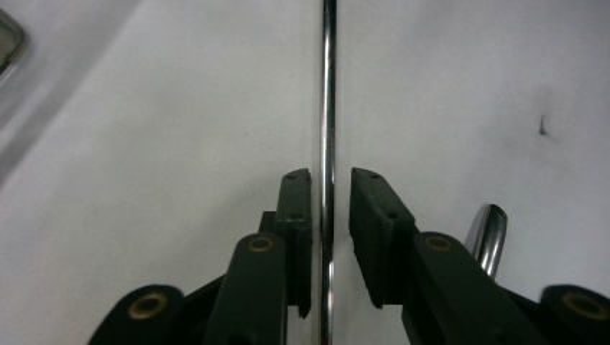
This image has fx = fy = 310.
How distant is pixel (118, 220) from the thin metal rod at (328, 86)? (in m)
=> 0.092 m
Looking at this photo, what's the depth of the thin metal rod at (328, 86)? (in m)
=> 0.126 m
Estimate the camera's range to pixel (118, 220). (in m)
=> 0.108 m
